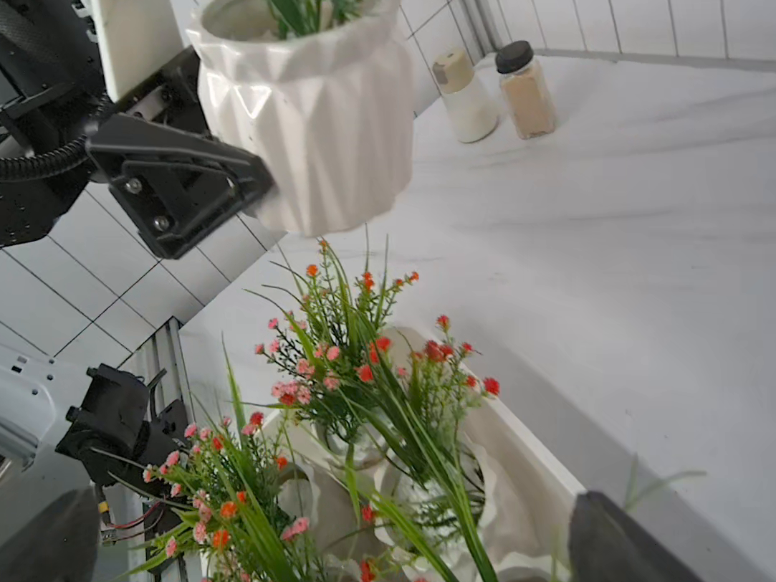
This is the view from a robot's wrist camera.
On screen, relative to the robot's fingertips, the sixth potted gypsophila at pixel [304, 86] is higher.
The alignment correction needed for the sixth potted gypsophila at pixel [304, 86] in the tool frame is 1.1 cm to the left and 5.8 cm up.
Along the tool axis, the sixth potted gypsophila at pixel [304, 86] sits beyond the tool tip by 11.0 cm.
